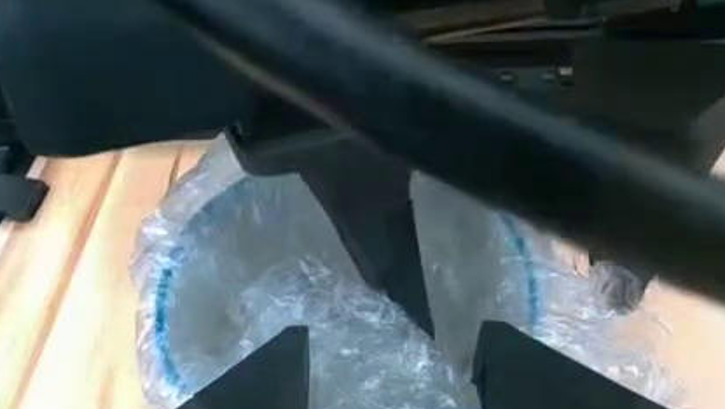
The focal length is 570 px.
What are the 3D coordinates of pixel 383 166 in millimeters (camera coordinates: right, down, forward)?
(4, -7, 110)

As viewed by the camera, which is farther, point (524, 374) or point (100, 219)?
point (100, 219)

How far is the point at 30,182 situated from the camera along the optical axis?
0.295 metres

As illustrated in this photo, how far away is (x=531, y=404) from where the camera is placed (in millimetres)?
82

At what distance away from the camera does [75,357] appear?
0.229m

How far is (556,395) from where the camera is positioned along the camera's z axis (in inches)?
2.99

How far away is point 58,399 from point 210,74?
0.196m

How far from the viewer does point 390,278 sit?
0.125 metres

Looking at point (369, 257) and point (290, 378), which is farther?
point (369, 257)

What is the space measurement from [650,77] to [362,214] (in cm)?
7.6

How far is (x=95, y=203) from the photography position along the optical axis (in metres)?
0.290

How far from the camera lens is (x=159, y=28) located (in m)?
0.073

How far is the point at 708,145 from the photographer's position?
0.133 metres

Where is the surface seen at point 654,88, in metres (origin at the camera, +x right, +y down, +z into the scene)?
(0.067, -0.026, 0.134)

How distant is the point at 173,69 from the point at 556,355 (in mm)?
71

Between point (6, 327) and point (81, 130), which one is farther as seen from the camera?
point (6, 327)

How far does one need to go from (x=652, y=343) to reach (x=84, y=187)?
0.280 meters
